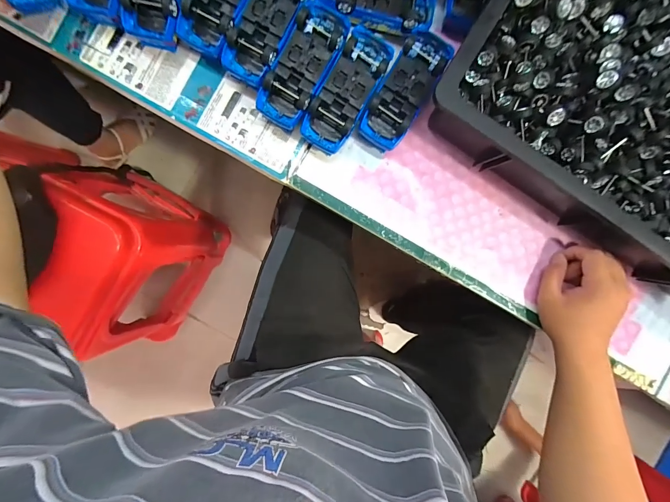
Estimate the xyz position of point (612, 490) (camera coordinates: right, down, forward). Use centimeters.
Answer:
(27.9, 24.0, 32.7)

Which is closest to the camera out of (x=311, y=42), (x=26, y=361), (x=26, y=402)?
(x=26, y=402)

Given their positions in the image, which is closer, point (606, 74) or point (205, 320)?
point (606, 74)

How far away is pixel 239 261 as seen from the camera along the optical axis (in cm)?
111.8

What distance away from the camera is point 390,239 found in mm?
400

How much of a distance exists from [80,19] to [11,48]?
0.478 meters

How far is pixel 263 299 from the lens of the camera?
0.536 m

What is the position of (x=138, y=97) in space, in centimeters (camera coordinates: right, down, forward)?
(-22.6, -17.7, 37.4)

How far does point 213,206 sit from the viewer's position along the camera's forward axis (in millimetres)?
1120

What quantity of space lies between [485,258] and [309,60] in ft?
1.021

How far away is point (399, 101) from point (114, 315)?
2.094 ft

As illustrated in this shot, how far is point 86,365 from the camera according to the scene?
875 millimetres

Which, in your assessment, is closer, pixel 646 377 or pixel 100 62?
pixel 100 62

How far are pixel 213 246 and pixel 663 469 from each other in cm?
189.8

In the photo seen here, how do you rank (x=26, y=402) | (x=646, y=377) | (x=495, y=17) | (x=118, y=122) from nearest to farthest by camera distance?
(x=26, y=402)
(x=495, y=17)
(x=646, y=377)
(x=118, y=122)

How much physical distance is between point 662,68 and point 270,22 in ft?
1.446

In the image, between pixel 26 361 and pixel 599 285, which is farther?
pixel 599 285

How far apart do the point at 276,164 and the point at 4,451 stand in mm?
317

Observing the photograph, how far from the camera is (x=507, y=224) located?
409 millimetres

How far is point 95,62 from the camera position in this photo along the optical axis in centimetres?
37.0

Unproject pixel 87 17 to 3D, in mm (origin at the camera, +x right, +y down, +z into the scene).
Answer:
(-276, -261, 364)

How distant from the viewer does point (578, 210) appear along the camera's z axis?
39.1cm

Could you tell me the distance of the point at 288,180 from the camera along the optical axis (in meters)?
0.387
